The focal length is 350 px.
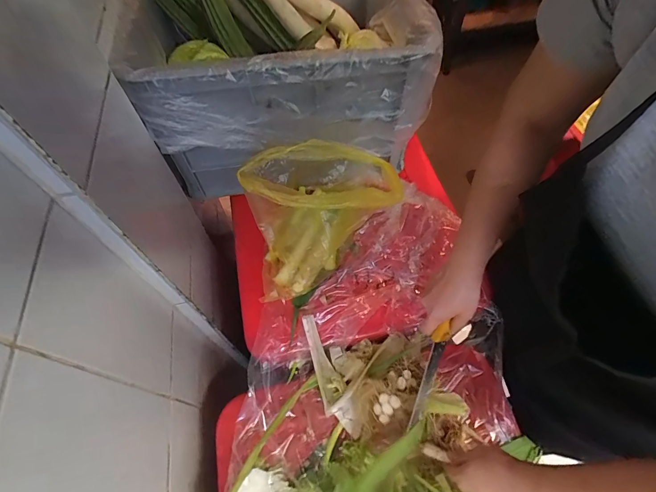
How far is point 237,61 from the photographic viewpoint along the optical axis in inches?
21.00

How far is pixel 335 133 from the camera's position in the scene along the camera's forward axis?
2.109ft

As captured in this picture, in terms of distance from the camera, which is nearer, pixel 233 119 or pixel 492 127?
pixel 233 119

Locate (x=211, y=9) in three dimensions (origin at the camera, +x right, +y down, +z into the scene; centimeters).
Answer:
(-25.5, -52.0, 76.5)

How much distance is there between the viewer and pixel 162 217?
771mm

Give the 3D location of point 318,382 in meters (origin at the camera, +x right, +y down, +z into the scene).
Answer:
(-0.015, 0.230, 0.587)

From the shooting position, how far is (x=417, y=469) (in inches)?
20.90

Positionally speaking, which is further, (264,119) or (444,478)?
(264,119)

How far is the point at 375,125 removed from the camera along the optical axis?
0.64 metres

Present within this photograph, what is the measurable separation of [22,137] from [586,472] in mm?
597

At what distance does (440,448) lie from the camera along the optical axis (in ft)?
1.73

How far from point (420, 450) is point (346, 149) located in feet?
1.73

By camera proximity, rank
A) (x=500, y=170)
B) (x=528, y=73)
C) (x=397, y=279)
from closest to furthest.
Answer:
(x=528, y=73) < (x=500, y=170) < (x=397, y=279)

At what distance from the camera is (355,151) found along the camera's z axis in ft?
2.22

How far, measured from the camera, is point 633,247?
0.724 ft

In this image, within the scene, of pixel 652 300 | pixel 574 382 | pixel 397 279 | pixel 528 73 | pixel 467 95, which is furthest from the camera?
pixel 467 95

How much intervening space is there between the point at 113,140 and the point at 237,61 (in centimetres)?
24.0

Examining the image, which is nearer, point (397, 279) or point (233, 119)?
point (233, 119)

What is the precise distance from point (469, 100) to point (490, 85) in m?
0.15

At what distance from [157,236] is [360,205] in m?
0.48

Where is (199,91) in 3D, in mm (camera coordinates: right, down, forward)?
(-200, -242, 544)

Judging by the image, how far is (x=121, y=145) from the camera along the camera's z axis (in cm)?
58.5

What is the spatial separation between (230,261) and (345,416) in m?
0.83
